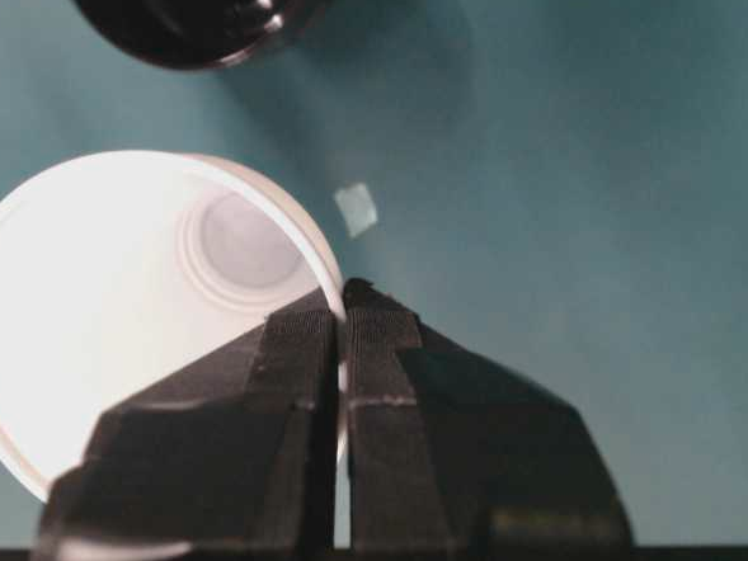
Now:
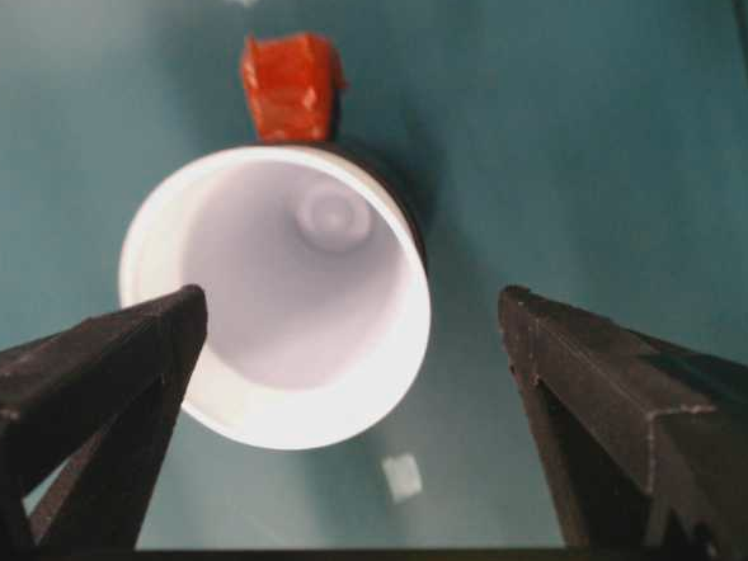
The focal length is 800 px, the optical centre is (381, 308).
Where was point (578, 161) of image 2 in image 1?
out of view
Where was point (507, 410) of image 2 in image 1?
[461, 128]
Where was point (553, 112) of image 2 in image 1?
out of view
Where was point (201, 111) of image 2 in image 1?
out of view
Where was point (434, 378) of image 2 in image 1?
[382, 100]
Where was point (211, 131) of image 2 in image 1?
out of view
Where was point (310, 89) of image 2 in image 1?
out of view
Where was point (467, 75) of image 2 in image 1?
out of view
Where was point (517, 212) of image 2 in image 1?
out of view
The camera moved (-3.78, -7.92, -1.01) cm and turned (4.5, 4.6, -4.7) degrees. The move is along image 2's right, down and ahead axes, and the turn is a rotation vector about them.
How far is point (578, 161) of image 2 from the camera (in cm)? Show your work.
Same point in image 1: out of view, so can't triangulate
Depth by eye ≈ 27.6 cm
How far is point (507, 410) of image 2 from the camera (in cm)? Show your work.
Same point in image 1: (461, 128)
Lens distortion: small
Corrected for the turn = (461, 128) rotated by (-4.5, -4.6, 4.7) degrees = (408, 198)
Parallax in y = 198 - 410 = -212 px
Pixels from centre = 198 - 308 = -110 px
Depth = (focal length × move down - pixels from centre × move ahead) / parallax = (800 × (-7.92) - (-110) × (-1.01)) / (-212) = (-6336 - 111.1) / (-212) = -6447.1 / (-212) = 30.4 cm
